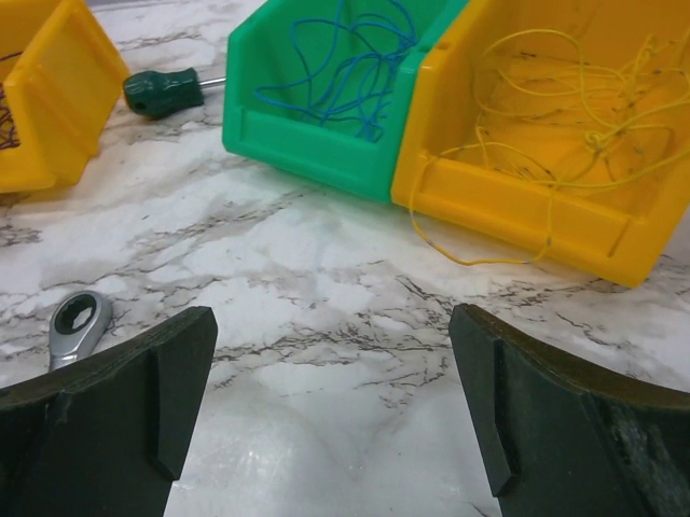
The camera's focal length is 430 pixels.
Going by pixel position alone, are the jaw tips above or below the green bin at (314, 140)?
below
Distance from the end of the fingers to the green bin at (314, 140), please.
122 millimetres
